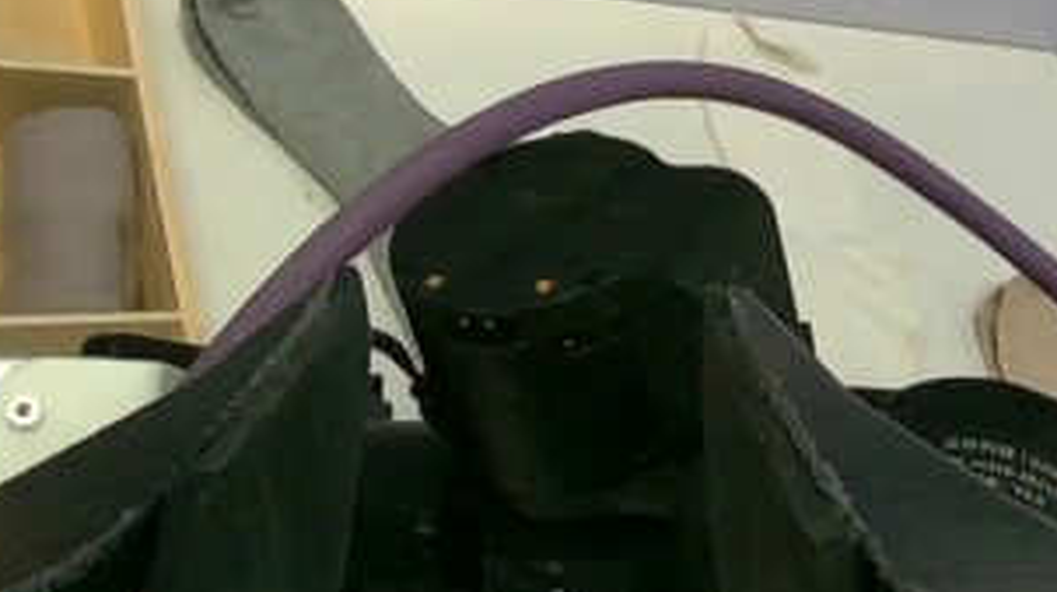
Does dragging the greyish roll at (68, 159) rightward take it away from the middle of the image? Format: JSON
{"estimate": "no"}
In photo terms, if a rope tied to the greyish roll is pulled leftwards, does the greyish roll move away from the centre or toward the centre? Format: JSON
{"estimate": "away from the centre"}
